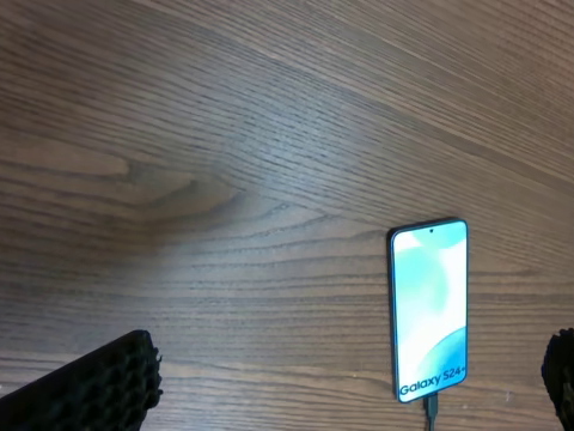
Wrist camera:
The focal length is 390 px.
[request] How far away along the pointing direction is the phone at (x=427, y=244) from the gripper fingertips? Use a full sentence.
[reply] The along-axis distance from the fingertips to the phone at (x=427, y=244) works out to 203 mm.
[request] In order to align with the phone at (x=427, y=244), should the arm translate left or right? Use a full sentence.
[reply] In this image, the phone at (x=427, y=244) sits on the gripper's right.
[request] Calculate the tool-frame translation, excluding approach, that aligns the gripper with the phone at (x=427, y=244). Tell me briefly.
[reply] You'd move 68 mm right and 88 mm down.
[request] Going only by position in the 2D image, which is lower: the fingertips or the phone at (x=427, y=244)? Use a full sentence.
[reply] The fingertips are lower in the 2D image.
